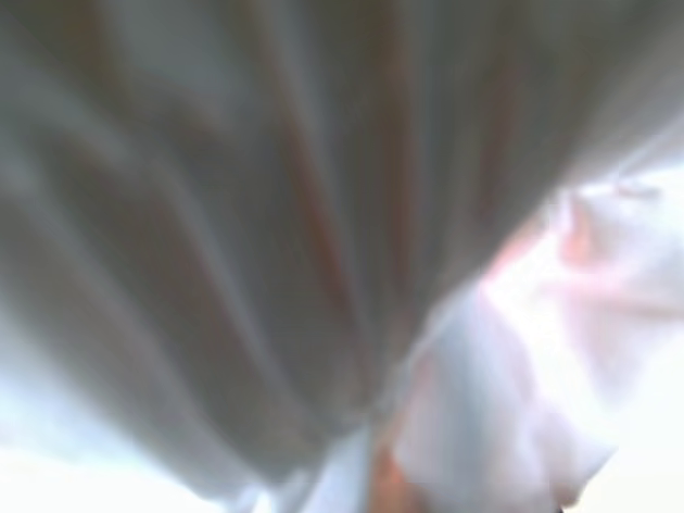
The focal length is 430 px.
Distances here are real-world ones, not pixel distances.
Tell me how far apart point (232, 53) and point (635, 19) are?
120mm

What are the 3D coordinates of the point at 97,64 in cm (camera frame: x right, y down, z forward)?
(-3.9, -3.1, 6.7)

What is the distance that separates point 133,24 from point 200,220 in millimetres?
32

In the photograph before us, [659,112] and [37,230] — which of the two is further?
[659,112]

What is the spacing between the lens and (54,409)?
0.237 feet

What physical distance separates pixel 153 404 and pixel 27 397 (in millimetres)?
21

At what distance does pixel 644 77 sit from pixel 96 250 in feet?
0.40

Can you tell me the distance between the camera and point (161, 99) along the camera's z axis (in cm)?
6.9

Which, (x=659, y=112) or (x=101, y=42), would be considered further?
(x=659, y=112)

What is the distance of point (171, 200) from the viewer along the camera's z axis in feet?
0.23

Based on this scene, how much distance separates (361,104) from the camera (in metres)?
0.13

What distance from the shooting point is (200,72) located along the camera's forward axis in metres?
0.07

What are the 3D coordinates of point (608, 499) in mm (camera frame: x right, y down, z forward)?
(57, 52, 92)

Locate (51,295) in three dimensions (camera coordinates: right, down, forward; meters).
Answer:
(-0.050, 0.007, 0.072)

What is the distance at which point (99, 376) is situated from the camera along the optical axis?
7.5 cm

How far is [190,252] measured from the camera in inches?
2.86

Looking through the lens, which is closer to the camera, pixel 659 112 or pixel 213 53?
pixel 213 53

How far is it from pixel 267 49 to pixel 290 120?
0.037ft

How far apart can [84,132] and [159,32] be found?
0.02m

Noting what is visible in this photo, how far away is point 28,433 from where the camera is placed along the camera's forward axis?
0.07 meters

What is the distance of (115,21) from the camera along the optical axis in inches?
2.56
